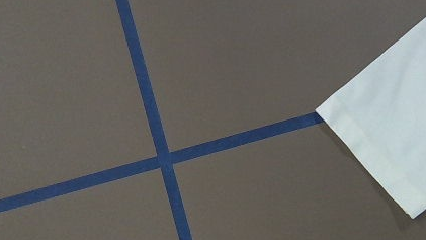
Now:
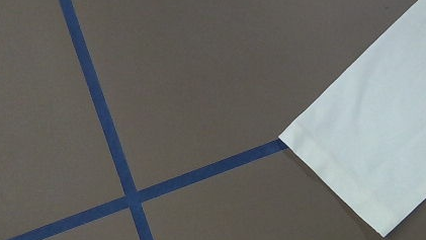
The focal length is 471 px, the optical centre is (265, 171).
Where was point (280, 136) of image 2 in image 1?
[317, 109]
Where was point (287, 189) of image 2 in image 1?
[320, 163]
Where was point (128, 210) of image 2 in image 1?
[159, 170]
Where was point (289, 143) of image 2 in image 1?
[326, 117]
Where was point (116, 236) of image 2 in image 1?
[146, 195]
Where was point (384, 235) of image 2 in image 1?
[413, 217]
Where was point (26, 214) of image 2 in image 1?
[57, 165]
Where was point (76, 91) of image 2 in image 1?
[115, 47]
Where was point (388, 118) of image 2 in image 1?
out of view
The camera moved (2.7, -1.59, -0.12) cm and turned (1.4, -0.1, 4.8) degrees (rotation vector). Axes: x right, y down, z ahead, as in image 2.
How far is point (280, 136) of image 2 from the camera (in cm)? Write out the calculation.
In image 1: (317, 109)
Lens distortion: small
Without the rotation = (317, 109) rotated by (-1.4, 0.1, -4.8) degrees = (313, 116)
Parallax in x = 313 - 280 = 33 px
Pixels from centre = 313 - 265 = 48 px
Depth = (focal length × move right - pixels from centre × move ahead) / parallax = (471 × 2.7 - 48 × (-0.12)) / 33 = (1271.7 - (-5.76)) / 33 = 1277.46 / 33 = 38.7 cm
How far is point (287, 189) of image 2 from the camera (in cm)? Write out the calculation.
In image 1: (320, 163)
Lens distortion: small
Without the rotation = (320, 163) rotated by (-1.4, 0.1, -4.8) degrees = (320, 170)
Parallax in x = 320 - 287 = 33 px
Pixels from centre = 320 - 265 = 55 px
Depth = (focal length × move right - pixels from centre × move ahead) / parallax = (471 × 2.7 - 55 × (-0.12)) / 33 = (1271.7 - (-6.6)) / 33 = 1278.3 / 33 = 38.7 cm
